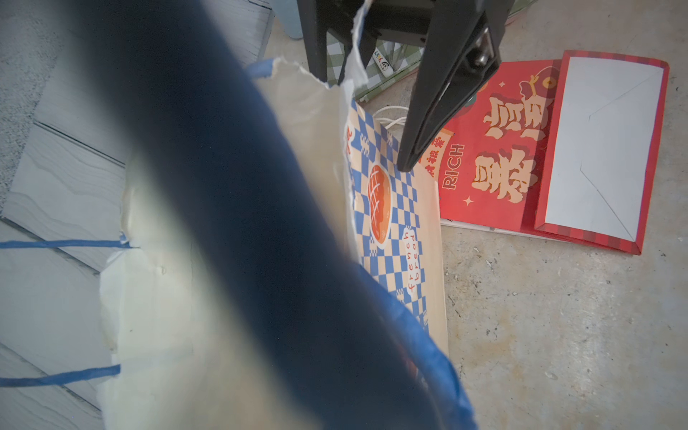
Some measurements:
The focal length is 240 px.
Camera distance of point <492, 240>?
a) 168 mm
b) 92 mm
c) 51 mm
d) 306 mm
d) 306 mm
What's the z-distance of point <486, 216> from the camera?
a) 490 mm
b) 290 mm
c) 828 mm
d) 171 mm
b) 290 mm
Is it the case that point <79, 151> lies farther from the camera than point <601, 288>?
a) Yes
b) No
a) Yes
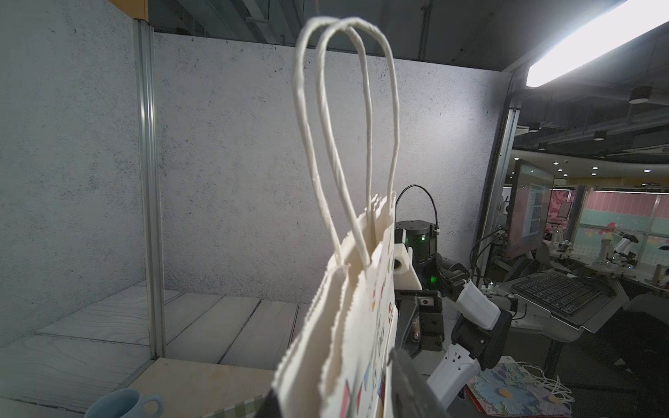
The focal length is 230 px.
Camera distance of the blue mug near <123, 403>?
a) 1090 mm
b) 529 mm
b) 529 mm
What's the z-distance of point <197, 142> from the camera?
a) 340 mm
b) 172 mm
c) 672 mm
c) 672 mm
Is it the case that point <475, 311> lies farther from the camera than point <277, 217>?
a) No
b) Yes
a) No
